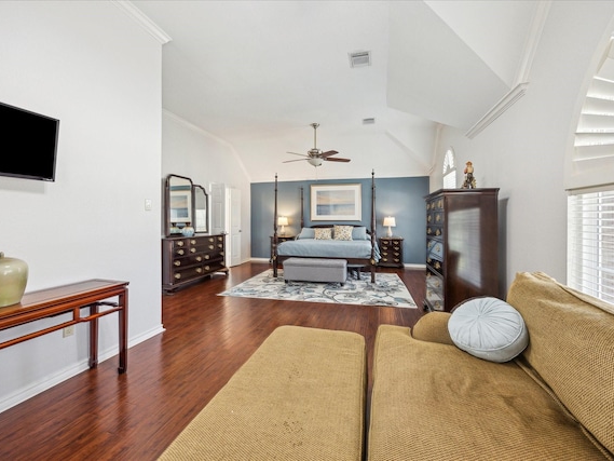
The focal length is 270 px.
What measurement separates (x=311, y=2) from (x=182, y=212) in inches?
158

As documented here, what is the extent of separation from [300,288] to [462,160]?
3.21 meters

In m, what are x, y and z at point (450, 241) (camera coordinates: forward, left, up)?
(2.85, -1.48, -0.11)

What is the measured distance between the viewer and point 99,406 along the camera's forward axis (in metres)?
1.72

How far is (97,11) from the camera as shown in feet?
7.19

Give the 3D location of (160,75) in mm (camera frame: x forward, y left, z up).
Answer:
(2765, 1501, 1585)

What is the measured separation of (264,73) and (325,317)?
3.19 meters

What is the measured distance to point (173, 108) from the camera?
15.1 ft

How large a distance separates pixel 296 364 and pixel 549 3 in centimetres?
294

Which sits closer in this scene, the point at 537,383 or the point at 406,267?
the point at 537,383

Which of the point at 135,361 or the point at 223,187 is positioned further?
the point at 223,187

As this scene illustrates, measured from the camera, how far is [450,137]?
184 inches

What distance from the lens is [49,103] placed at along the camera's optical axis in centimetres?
189

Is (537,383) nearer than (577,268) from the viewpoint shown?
Yes

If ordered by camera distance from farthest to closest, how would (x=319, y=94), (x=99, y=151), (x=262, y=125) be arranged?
(x=262, y=125) > (x=319, y=94) > (x=99, y=151)

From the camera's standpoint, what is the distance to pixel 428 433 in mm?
894

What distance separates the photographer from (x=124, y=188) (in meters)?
2.43

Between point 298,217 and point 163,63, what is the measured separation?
15.8ft

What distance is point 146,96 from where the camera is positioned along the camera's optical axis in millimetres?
2634

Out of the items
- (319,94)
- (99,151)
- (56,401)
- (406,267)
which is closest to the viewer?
(56,401)

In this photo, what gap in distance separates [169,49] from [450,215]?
11.6 feet

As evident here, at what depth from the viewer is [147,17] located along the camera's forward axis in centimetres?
254

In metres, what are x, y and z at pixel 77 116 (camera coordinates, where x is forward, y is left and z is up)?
(2.06, 1.76, 0.87)
